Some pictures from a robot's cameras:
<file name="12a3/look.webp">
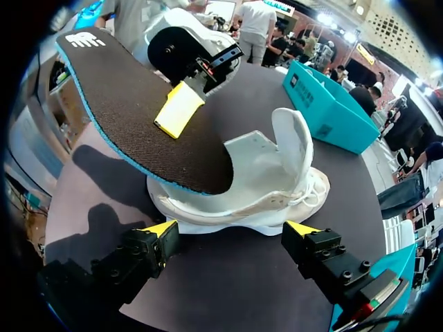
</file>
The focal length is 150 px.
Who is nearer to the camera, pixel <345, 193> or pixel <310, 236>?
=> That's pixel <310, 236>.
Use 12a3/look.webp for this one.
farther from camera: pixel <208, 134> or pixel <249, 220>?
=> pixel <249, 220>
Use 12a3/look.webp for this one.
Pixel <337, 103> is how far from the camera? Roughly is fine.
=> That's 27 cm.
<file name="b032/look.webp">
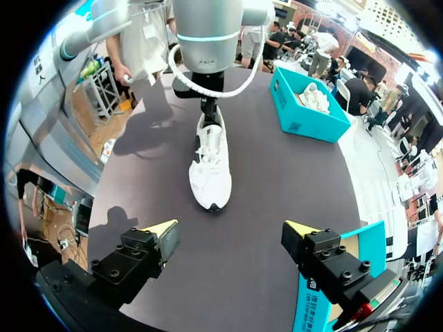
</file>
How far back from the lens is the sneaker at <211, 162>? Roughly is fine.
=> 35 cm.
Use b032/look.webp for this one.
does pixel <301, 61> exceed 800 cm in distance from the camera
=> No
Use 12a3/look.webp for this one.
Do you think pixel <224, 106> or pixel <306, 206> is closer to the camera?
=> Pixel <306, 206>, it seems.
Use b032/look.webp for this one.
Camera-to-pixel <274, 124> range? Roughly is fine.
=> 55 cm from the camera.
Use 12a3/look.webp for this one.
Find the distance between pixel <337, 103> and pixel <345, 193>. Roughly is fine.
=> The distance is about 23 cm.
